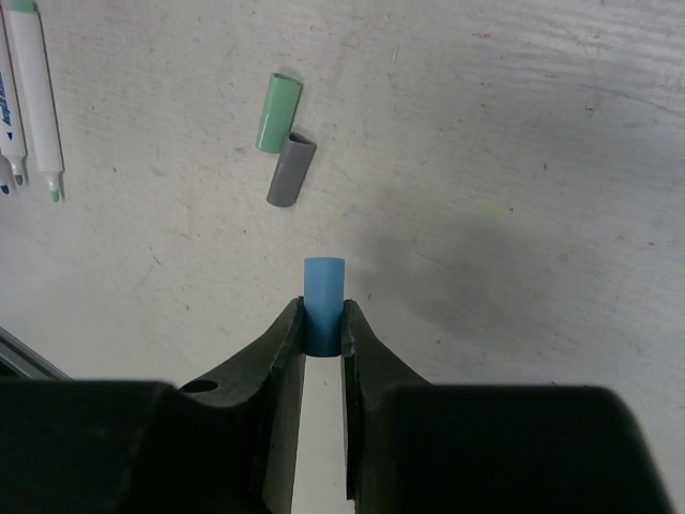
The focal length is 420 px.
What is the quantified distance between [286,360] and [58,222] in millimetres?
271

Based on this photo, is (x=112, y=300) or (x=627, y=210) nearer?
(x=627, y=210)

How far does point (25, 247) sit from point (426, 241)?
31.7 cm

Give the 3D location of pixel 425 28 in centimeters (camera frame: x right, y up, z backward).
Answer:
(2.8, 7.9, -14.1)

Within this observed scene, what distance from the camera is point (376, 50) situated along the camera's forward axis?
0.15 metres

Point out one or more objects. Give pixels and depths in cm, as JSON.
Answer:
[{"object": "grey cap", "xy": [291, 171], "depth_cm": 17.5}, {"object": "green cap", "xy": [278, 111], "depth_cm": 16.8}]

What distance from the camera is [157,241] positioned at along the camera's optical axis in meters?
0.24

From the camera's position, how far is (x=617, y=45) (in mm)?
119

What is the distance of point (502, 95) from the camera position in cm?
13.6

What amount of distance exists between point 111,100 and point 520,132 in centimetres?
20.7

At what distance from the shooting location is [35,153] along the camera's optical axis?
27.1 centimetres

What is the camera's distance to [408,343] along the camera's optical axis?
0.18 meters

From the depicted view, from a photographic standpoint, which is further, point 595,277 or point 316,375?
point 316,375

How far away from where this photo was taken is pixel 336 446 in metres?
0.23

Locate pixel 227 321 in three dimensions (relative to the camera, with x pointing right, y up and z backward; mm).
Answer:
(-65, -33, -235)

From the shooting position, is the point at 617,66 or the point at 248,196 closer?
the point at 617,66

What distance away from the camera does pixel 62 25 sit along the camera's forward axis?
8.76 inches
